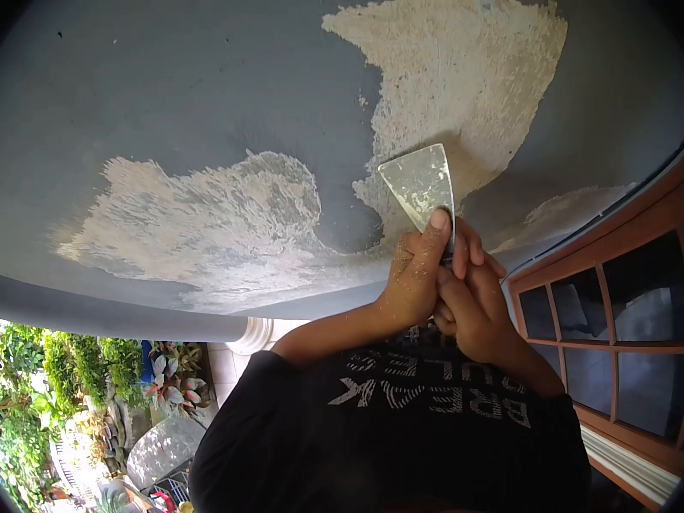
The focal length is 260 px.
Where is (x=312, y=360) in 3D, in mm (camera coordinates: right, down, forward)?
(-37, 129, 307)

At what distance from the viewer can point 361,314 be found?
0.875ft

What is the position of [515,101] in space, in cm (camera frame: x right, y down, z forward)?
(13.3, -12.0, 14.2)

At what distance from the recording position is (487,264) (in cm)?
20.5

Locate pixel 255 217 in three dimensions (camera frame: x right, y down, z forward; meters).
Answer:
(-0.089, -0.040, 0.258)

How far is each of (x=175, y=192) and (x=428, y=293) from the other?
22.7 centimetres

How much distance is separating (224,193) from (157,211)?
7.1cm

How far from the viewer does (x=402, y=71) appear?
0.12 meters

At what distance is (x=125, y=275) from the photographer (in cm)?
30.0

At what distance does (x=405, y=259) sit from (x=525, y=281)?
1247mm

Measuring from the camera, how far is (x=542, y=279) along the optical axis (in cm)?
93.4

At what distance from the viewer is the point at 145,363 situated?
1.42 metres

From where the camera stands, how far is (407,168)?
0.20 metres

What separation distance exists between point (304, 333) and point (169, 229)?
21.2 centimetres

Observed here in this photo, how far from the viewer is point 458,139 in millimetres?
190

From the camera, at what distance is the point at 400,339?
44.6 cm
